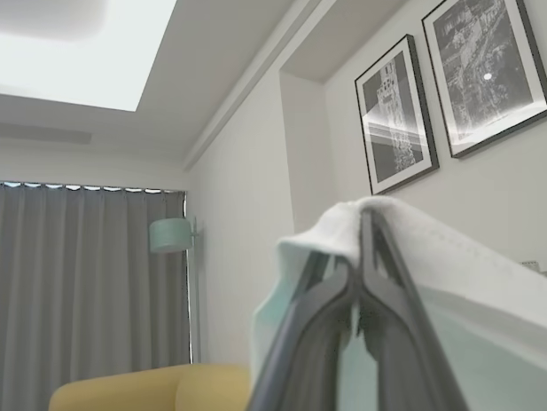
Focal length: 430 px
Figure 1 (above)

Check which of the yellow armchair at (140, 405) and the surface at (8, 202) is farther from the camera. The surface at (8, 202).
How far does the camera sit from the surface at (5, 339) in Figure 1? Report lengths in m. About 3.20 m.
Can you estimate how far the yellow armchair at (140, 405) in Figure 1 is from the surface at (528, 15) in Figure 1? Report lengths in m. About 2.64 m.
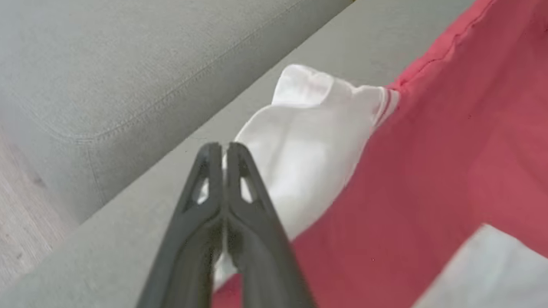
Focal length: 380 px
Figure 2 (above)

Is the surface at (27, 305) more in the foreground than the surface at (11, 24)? Yes.
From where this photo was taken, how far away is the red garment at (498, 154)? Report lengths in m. About 0.27 m.
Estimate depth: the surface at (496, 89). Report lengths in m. About 0.30 m.
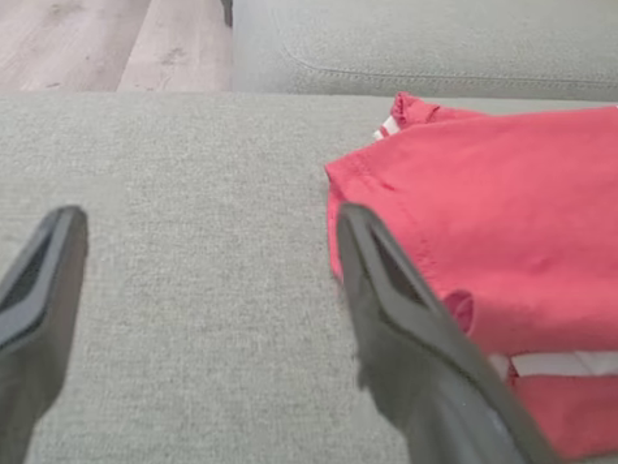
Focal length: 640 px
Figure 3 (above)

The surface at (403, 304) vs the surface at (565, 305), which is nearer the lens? The surface at (403, 304).
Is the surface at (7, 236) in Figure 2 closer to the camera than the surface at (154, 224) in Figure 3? No.
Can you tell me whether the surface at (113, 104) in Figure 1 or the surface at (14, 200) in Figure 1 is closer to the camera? The surface at (113, 104) in Figure 1.
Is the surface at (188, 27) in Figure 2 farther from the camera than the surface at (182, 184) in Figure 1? No.
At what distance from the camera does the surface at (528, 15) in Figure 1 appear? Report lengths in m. About 1.21 m.
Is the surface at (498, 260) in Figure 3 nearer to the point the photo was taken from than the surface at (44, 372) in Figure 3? No.
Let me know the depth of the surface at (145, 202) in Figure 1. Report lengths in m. About 3.84 m.
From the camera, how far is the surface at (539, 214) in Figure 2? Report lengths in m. About 0.23 m.
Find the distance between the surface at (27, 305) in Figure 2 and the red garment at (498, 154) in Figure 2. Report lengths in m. About 0.34 m.
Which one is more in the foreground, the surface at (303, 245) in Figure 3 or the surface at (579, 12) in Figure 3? The surface at (303, 245) in Figure 3.
